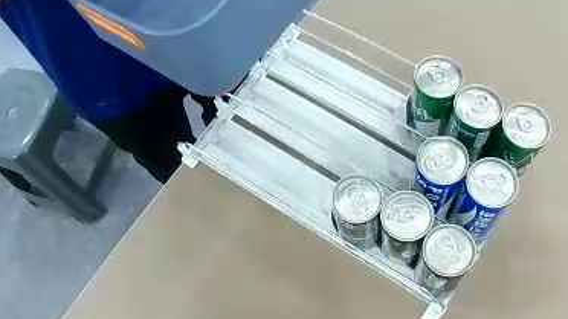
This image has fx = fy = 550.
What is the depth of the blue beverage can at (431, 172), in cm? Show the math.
Real span ≈ 4.7 cm
Endpoints: (415, 168), (463, 181)
Span in pixels = √((463 - 415)² + (181 - 168)²) = 50 px
Distance from the camera = focal length × real span / span in pixels = 550 × 4.7 / 50 = 51.7 cm
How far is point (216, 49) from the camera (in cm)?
39.1
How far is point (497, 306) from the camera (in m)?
0.605
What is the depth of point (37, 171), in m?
1.389
